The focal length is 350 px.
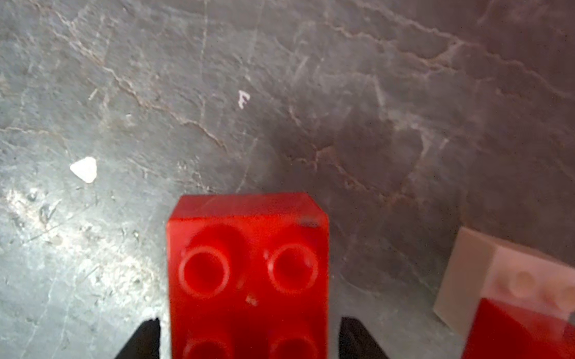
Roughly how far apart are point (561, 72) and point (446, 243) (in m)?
0.071

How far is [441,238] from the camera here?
0.462ft

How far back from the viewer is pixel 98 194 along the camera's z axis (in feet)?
0.381

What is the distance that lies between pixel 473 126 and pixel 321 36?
6.4 centimetres

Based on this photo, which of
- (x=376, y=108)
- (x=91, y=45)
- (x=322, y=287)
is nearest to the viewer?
(x=322, y=287)

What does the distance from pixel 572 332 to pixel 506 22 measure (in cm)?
9.6

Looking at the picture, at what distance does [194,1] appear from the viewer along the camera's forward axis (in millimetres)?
110

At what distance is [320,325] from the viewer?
7.2 cm

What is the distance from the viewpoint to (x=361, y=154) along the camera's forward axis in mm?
130

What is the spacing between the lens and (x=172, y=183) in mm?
120

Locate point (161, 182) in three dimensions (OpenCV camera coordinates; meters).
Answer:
(-0.045, 0.001, 0.119)

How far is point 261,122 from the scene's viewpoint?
12.1 cm

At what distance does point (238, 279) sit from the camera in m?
0.067

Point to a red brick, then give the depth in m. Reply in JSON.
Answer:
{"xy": [247, 287], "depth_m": 0.068}

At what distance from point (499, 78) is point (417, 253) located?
66 mm

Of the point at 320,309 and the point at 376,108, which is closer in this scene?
the point at 320,309

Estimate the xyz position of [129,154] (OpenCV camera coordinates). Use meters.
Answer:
(-0.056, -0.008, 0.115)

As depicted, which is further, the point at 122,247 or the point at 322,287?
the point at 122,247

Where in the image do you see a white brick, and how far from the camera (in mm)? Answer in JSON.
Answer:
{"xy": [500, 272], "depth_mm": 123}
